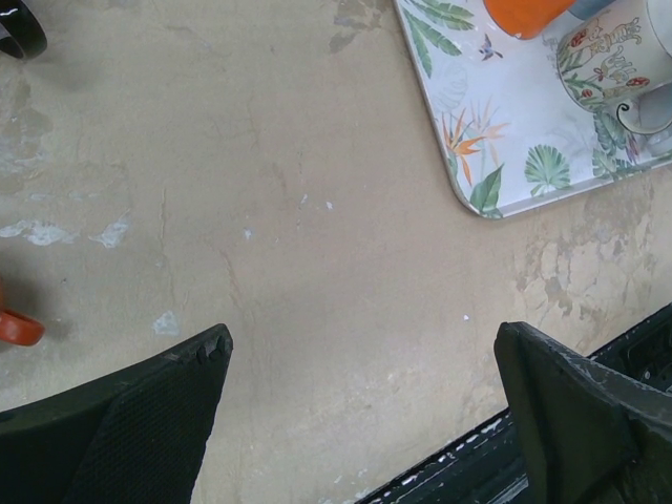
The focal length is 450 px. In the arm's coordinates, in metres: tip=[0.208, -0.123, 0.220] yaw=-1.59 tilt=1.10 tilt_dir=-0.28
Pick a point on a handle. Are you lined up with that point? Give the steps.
Handle: at (17, 330)
Going straight down, the gripper lands at: (250, 341)
Offset right in the image ≈ -0.126 m
Offset up in the image ≈ 0.003 m
Image right, in the arm's axes = (cos(yaw), sin(yaw)) = (cos(-1.59), sin(-1.59)) = (-0.019, -1.000)
Image up, in the arm's axes = (-sin(yaw), cos(yaw)) = (1.000, -0.019)
Move = offset right × image right + offset up × image up = -0.126 × (-0.019, -1.000) + 0.003 × (1.000, -0.019) = (0.005, 0.126) m
Target = tip + move = (0.208, -0.123) + (0.005, 0.126) = (0.213, 0.003) m
Distance to move = √(0.005² + 0.126²) = 0.126 m
Lined up (within 0.02 m)? 0.126 ≥ 0.02, so no
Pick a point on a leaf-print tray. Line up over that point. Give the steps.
Leaf-print tray: at (532, 151)
Going straight down, the gripper lands at: (250, 341)
Offset right in the image ≈ 0.282 m
Offset up in the image ≈ 0.208 m
Image right, in the arm's axes = (cos(yaw), sin(yaw)) = (cos(-1.59), sin(-1.59)) = (-0.019, -1.000)
Image up, in the arm's axes = (-sin(yaw), cos(yaw)) = (1.000, -0.019)
Move = offset right × image right + offset up × image up = 0.282 × (-0.019, -1.000) + 0.208 × (1.000, -0.019) = (0.203, -0.286) m
Target = tip + move = (0.208, -0.123) + (0.203, -0.286) = (0.411, -0.409) m
Distance to move = √(0.203² + (-0.286)²) = 0.351 m
Lined up already (within 0.02 m)? 0.351 ≥ 0.02, so no
